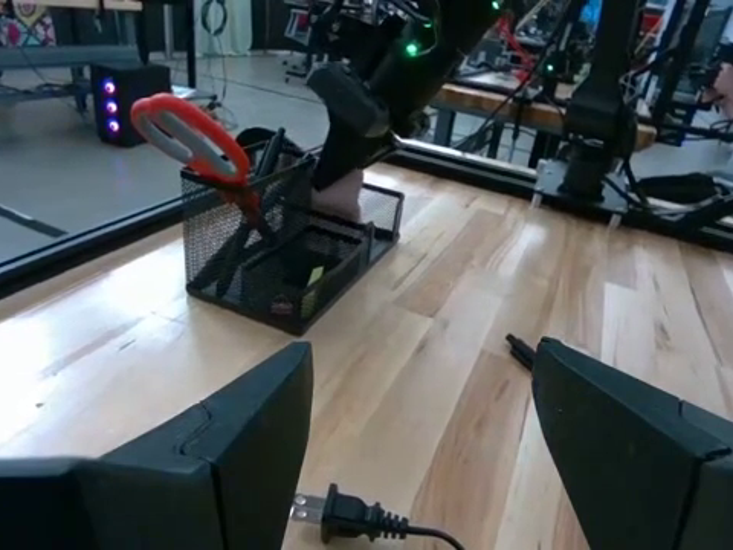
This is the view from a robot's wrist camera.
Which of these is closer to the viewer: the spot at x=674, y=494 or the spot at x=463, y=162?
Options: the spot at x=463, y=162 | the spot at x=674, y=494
the spot at x=674, y=494
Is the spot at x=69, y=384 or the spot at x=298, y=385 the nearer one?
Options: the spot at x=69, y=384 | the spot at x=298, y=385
the spot at x=298, y=385
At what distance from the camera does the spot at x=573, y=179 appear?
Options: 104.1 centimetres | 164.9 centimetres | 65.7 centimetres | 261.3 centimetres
65.7 centimetres
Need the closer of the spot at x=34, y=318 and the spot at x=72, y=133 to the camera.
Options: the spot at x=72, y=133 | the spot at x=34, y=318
the spot at x=34, y=318
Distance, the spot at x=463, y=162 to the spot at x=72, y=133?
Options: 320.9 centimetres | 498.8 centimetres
320.9 centimetres
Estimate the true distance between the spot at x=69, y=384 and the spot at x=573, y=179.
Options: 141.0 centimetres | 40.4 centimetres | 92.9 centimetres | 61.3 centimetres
61.3 centimetres
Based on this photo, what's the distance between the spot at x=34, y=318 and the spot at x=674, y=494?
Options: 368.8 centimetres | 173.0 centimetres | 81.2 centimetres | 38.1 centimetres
38.1 centimetres
